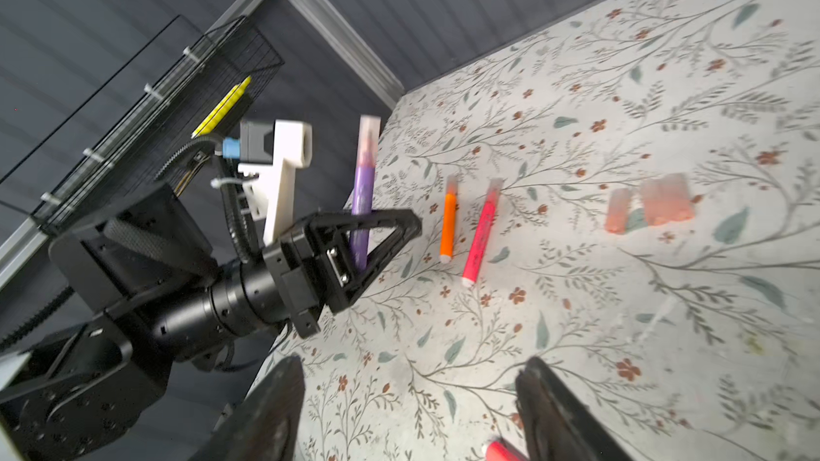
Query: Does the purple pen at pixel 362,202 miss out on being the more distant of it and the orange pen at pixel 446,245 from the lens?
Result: Yes
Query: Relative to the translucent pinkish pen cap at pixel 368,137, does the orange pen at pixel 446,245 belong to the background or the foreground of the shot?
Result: The background
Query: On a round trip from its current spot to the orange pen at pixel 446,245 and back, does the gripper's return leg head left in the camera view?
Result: Yes
